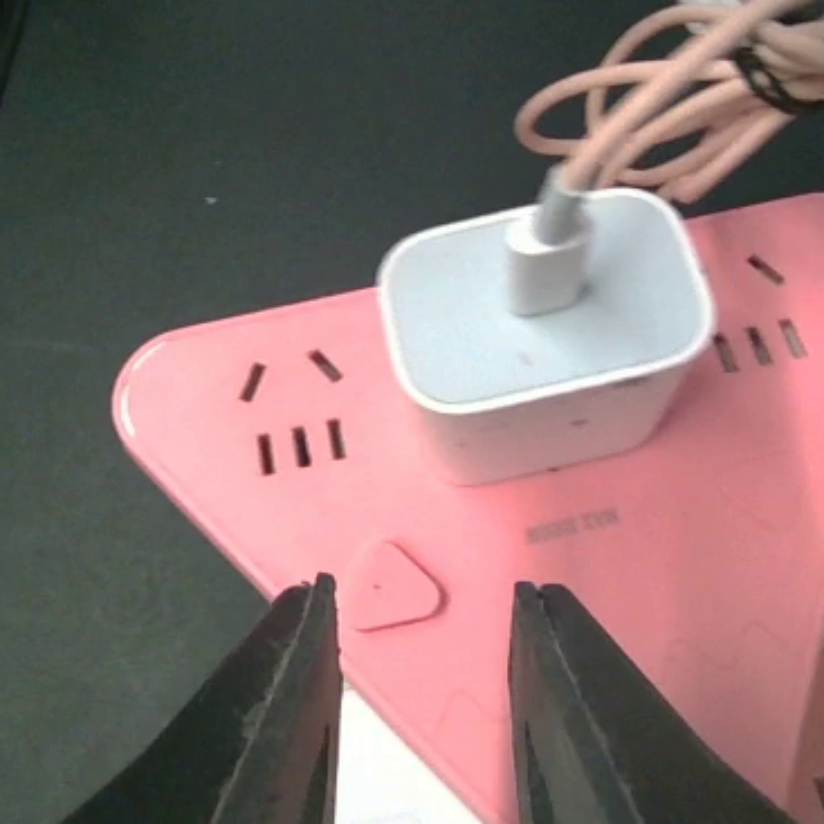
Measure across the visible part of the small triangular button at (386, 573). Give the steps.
Physical size ≈ 1.3 cm
Endpoints: (379, 544), (399, 625)
Size in the image = √((399 - 379)² + (625 - 544)²) = 83 px
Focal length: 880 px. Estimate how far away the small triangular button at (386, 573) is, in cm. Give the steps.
Depth = focal length · physical size / size in the image = 880 · 1.3 / 83 = 13.8 cm
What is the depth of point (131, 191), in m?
0.252
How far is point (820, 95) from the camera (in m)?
0.110
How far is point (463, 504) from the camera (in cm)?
14.8
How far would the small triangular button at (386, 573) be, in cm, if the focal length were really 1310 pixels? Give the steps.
Depth = focal length · physical size / size in the image = 1310 · 1.3 / 83 = 20.5 cm
